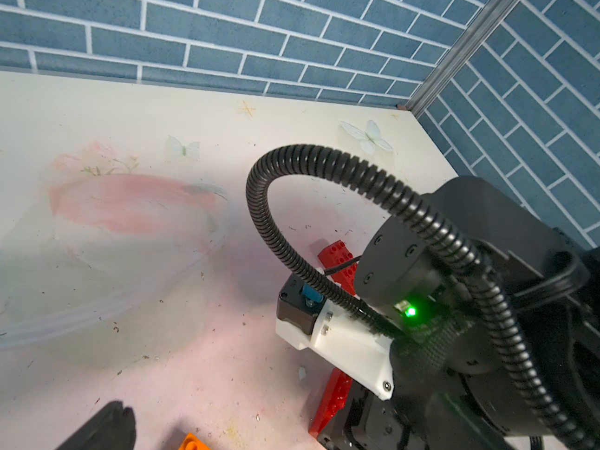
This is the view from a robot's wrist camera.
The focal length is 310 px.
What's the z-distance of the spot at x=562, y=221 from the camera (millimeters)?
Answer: 610 millimeters
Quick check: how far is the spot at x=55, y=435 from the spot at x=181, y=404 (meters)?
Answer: 0.086 meters
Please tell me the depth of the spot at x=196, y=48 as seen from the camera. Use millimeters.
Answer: 437 millimeters
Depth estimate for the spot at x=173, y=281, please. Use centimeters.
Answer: 29.7 centimeters
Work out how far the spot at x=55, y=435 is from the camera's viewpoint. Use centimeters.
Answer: 20.5 centimeters
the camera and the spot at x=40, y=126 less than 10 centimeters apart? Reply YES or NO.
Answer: NO
